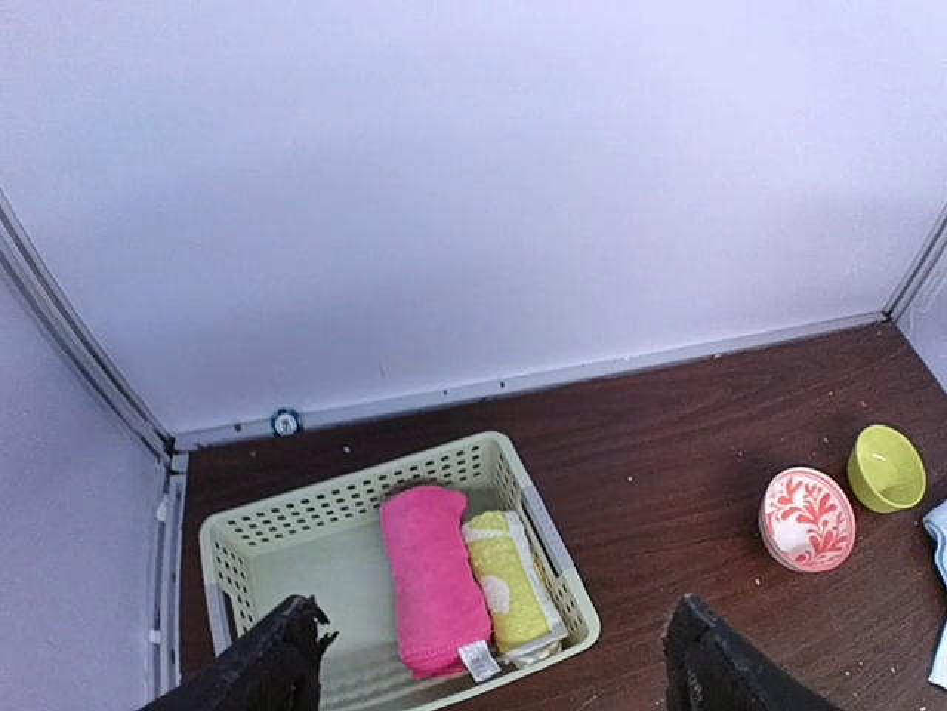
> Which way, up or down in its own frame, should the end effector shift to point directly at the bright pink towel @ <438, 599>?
down
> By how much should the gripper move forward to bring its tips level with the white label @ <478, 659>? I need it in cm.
15.7 cm
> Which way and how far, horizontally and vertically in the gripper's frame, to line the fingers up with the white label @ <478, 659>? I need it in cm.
left by 0.8 cm, down by 26.0 cm
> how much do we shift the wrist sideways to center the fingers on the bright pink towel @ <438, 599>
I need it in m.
left by 0.041 m
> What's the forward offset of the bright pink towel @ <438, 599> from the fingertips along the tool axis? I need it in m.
0.197 m
